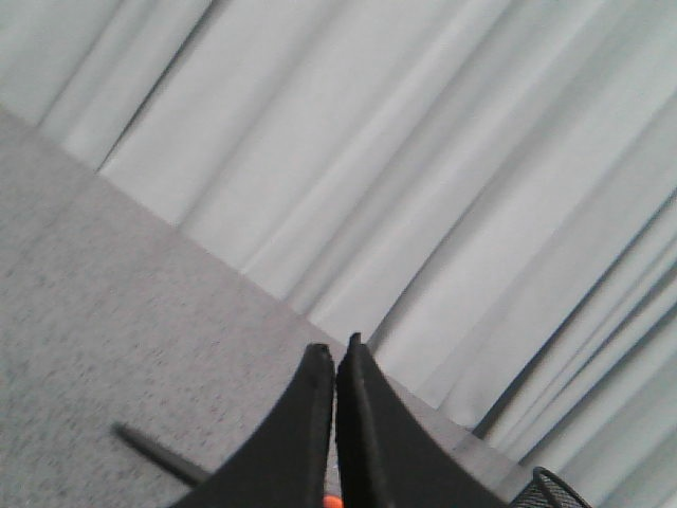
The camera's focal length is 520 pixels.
Compared with the fingertips, the dark scissor blade at <160, 456> sits off to the side by 0.098 m to the left.
The up/down offset of the dark scissor blade at <160, 456> from the tool axis, in the end effector's frame, is 0.148 m down.
The approach-axis offset between the TCP and the dark scissor blade at <160, 456> is 0.135 m.
